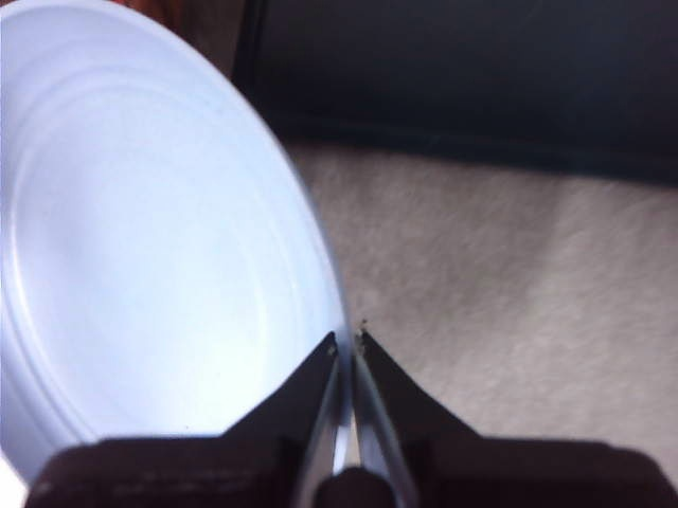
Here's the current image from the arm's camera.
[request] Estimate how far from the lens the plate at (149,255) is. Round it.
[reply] around 0.17 meters
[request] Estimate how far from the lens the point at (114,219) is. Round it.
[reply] around 0.17 meters
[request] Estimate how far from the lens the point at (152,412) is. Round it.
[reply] around 0.18 meters
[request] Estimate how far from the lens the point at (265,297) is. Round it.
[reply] around 0.15 meters
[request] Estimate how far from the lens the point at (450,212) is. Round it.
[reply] around 0.24 meters
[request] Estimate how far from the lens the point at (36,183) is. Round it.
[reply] around 0.18 meters
